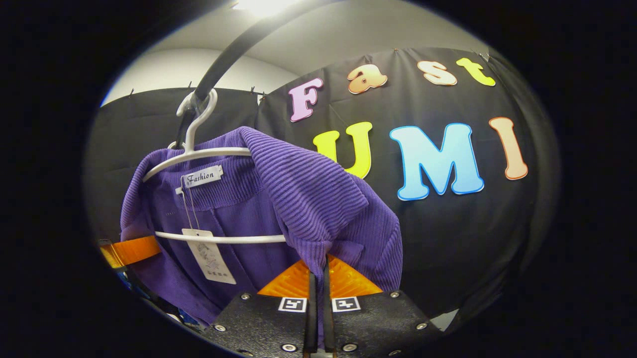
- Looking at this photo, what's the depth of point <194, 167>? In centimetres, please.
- 13 cm.
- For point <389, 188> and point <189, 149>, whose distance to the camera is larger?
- Point <389, 188>.
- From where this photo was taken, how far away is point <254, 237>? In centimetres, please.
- 14 cm.
